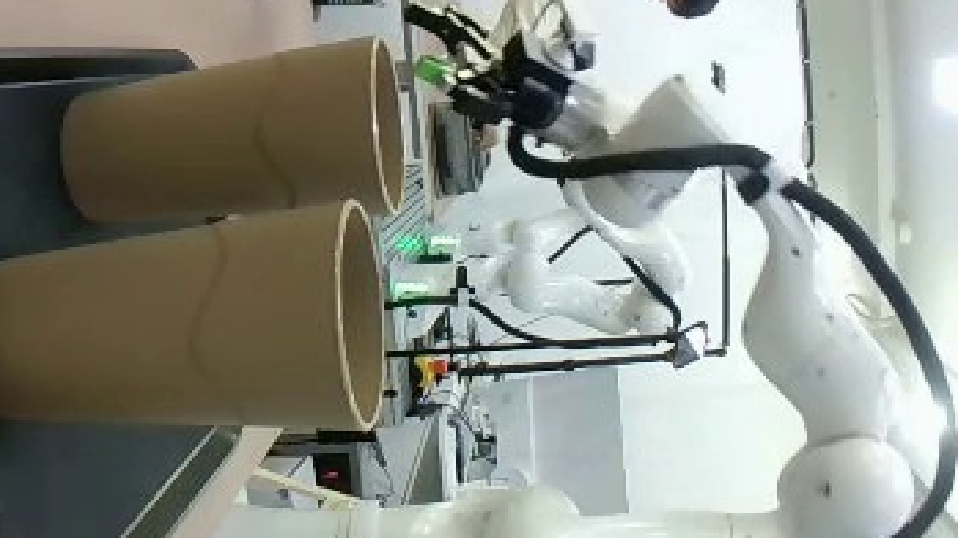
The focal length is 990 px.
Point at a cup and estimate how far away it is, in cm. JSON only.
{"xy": [237, 322], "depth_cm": 33.6}
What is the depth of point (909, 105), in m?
3.626
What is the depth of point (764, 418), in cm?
382.0
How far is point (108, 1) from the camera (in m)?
0.513
